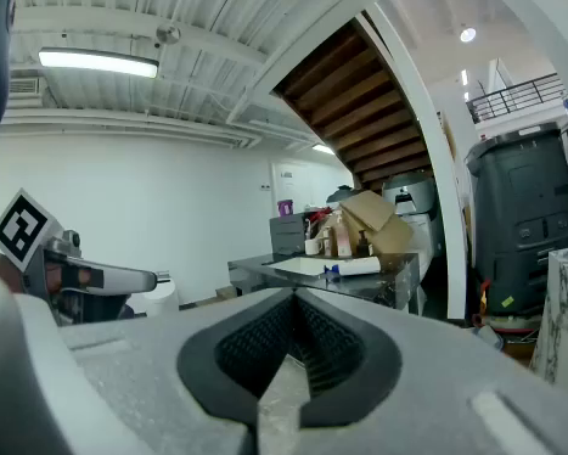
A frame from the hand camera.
Work out how far the spot at (277,121) is from the camera's viewpoint. 280 cm
Work out how far the bottle at (355,267) is from the camera's viewpoint. 63 cm
Work out how far the spot at (335,206) is from the camera's viewpoint. 207 cm
Work out how far the spot at (180,280) is from the camera's viewpoint. 246 cm
Work out how far the spot at (371,239) is from the camera's viewpoint. 92 cm
Work out how far the spot at (426,100) is from the camera's viewpoint. 70 cm
Has the spot at (274,237) got more than 100 cm of space between it and the camera? Reply YES or NO. YES
What's the distance from my viewpoint to the spot at (167,179)? 240 cm
